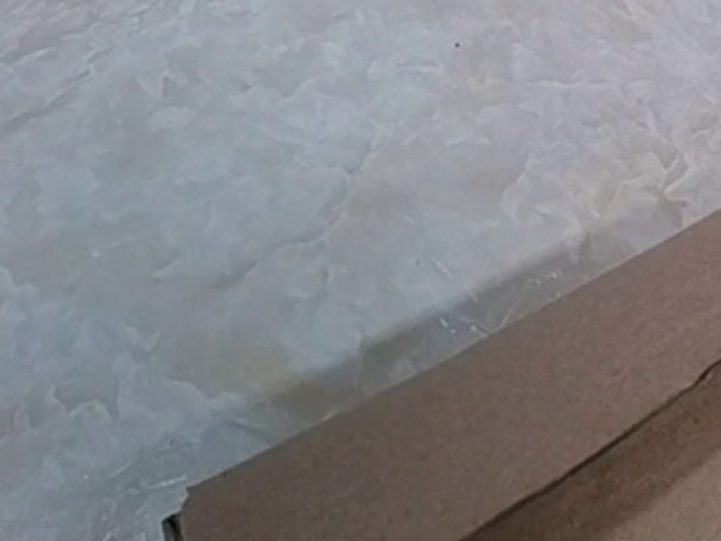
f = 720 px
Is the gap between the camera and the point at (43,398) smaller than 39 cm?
yes

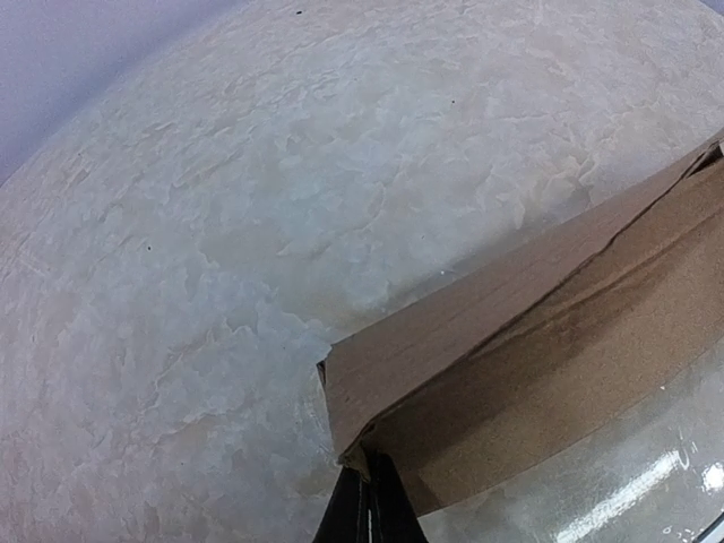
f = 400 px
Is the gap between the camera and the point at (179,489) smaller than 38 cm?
yes

